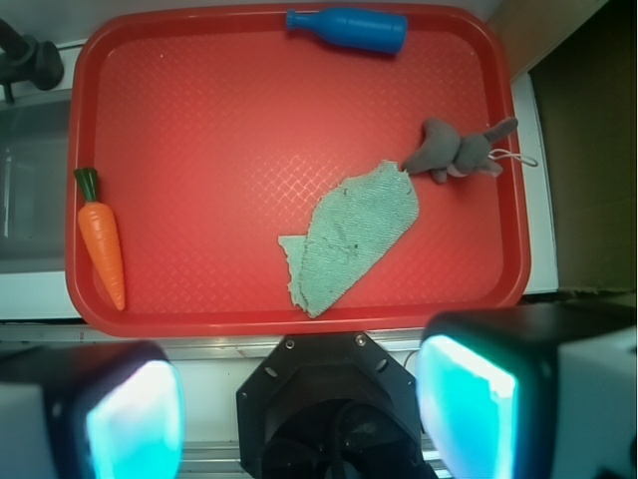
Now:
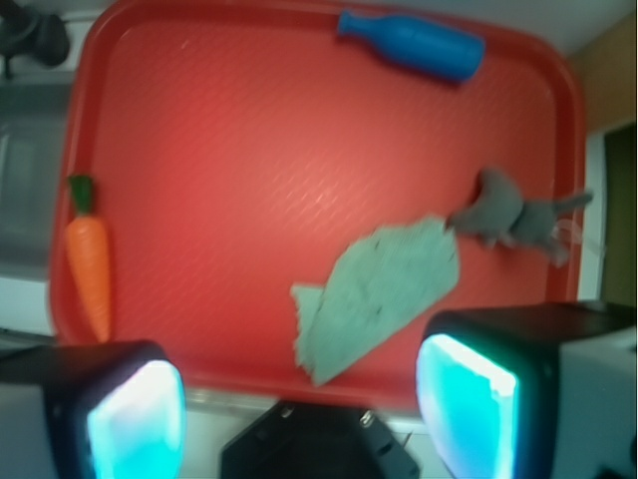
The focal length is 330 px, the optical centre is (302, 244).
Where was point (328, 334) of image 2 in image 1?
[316, 273]
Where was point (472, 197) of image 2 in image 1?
[419, 142]
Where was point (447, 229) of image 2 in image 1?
[401, 170]
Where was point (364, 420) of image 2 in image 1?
[359, 340]
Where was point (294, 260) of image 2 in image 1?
[278, 216]
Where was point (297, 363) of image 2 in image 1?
[294, 302]
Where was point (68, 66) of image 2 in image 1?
[63, 86]
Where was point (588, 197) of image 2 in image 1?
[514, 121]
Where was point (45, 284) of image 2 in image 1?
[62, 271]
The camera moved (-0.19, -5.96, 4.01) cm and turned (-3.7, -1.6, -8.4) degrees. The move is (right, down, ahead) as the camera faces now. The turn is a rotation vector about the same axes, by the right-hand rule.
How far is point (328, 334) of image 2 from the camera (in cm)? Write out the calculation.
Same point in image 1: (316, 273)
Lens distortion: small
With the camera's turn undone = (316, 273) rotated by (3.7, 1.6, 8.4) degrees = (322, 254)
Disparity in y = 254 − 334 = -80 px
Pixels from centre = 254 − 244 = 10 px
Depth = (focal length × move down − pixels from centre × move ahead) ÷ disparity = (330 × (-5.96) − 10 × 4.01) ÷ (-80) = (-1966.8 − 40.1) ÷ (-80) = -2006.9 ÷ (-80) = 25.1 cm
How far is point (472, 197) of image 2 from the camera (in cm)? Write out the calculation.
Same point in image 1: (419, 142)
Lens distortion: small
With the camera's turn undone = (419, 142) rotated by (3.7, 1.6, 8.4) degrees = (448, 137)
Disparity in y = 137 − 197 = -60 px
Pixels from centre = 137 − 244 = -107 px
Depth = (focal length × move down − pixels from centre × move ahead) ÷ disparity = (330 × (-5.96) − (-107) × 4.01) ÷ (-60) = (-1966.8 − (-429.07)) ÷ (-60) = -1537.73 ÷ (-60) = 25.6 cm
